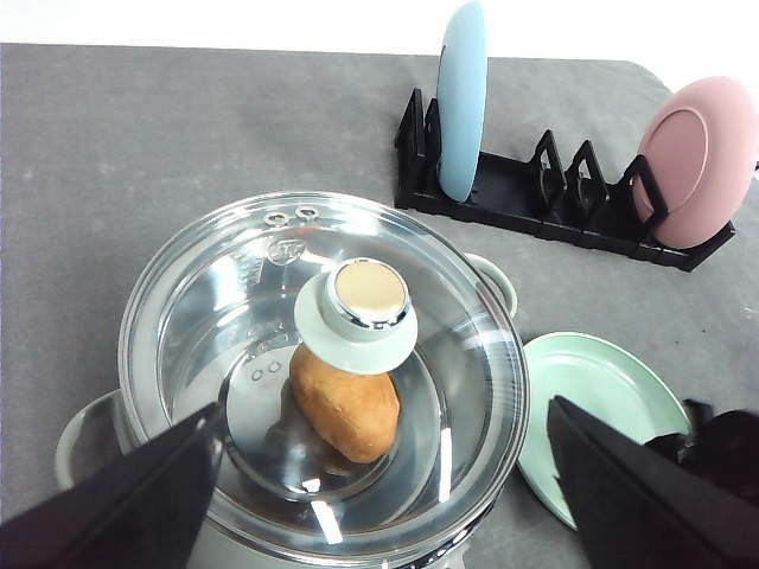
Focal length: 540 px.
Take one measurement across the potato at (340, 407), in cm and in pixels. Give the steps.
Actual size: about 7.8 cm
Opposite edges: (292, 391), (396, 426)
Size in the image = sqrt((396 - 292)^2 + (426 - 391)^2) = 110 px
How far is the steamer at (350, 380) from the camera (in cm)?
32.0
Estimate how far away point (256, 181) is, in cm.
58.7
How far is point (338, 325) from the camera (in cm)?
28.1
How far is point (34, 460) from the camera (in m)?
0.369
